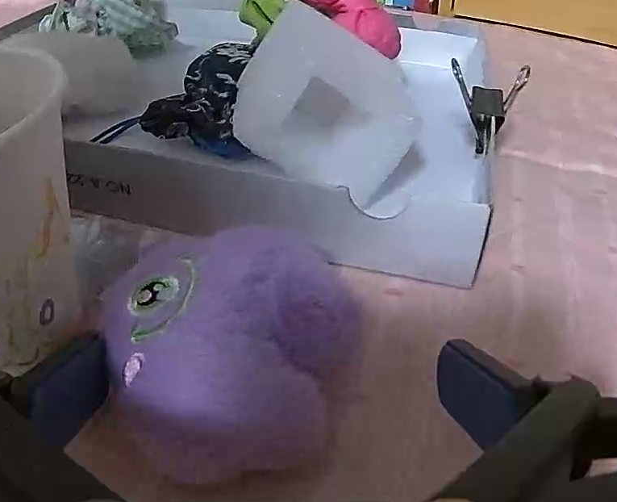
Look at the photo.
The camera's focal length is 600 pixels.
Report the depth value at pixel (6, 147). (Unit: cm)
9.9 centimetres.
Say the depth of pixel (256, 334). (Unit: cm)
That's 12.5 centimetres.
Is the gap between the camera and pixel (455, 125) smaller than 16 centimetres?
no
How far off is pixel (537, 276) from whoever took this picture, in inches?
Roughly 8.2 inches from the viewpoint.
